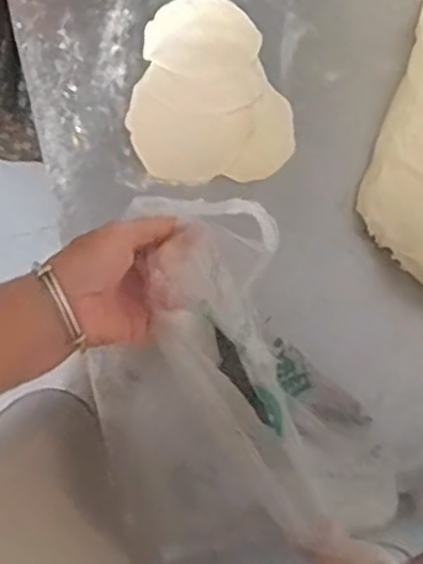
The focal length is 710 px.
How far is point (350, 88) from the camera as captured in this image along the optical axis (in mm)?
733

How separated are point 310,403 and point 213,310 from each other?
0.163m

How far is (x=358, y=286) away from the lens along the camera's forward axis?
2.309ft

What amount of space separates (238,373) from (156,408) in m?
0.187

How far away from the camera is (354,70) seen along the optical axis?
0.738 m

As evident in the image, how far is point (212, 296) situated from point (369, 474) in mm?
184

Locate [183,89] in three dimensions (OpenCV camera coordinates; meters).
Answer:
(-0.029, -0.198, 0.710)

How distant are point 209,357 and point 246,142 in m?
0.275

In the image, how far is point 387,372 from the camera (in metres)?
0.686

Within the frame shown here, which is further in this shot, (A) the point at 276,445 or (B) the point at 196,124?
(B) the point at 196,124

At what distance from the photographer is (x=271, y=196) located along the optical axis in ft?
2.345

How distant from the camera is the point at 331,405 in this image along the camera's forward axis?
0.623m

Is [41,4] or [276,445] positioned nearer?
[276,445]

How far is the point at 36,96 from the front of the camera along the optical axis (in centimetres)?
72.8

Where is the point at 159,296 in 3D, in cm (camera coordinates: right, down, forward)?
(-3.6, 0.9, 49.4)

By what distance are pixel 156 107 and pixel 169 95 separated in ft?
0.062

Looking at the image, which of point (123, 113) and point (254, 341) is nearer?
point (254, 341)

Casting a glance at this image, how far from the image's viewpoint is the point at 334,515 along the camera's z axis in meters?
0.514

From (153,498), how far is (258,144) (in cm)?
35.4

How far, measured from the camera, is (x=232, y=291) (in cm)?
50.8

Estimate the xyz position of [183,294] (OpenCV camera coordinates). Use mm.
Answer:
(-19, 8, 497)
